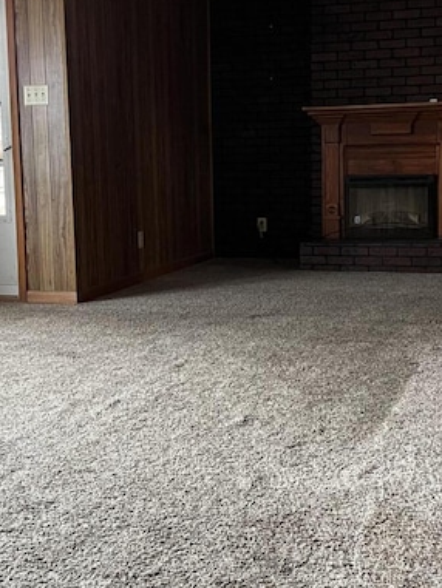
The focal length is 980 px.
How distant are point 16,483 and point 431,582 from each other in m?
1.12

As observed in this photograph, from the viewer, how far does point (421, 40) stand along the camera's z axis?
7.08m

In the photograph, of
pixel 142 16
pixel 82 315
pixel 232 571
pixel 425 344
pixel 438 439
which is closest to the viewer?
pixel 232 571

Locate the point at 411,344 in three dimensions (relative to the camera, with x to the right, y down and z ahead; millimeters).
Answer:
(816, 217, 4189)

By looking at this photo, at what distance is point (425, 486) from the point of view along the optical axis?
2.45 m

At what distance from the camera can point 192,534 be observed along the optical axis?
7.12 feet

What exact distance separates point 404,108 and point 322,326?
2.92 m

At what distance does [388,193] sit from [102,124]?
2412mm

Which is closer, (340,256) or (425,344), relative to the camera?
(425,344)

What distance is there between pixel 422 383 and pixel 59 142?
116 inches

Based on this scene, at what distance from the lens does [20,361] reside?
13.2ft

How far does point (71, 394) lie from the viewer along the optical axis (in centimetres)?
345

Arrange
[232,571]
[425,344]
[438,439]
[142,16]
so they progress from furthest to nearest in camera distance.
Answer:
[142,16] → [425,344] → [438,439] → [232,571]

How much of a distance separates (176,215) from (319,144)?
1.21m

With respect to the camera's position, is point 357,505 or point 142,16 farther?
point 142,16

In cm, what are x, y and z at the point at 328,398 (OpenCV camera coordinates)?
(36, 35, 331)

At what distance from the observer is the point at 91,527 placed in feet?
7.31

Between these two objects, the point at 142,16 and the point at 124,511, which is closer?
the point at 124,511

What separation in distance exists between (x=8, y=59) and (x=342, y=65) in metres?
2.72

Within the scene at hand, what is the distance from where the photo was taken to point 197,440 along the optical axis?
2.86 meters

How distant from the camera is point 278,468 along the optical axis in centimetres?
261

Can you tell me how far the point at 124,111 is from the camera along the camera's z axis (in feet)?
20.8

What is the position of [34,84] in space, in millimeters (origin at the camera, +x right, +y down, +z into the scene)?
(-1073, -1212, 5601)
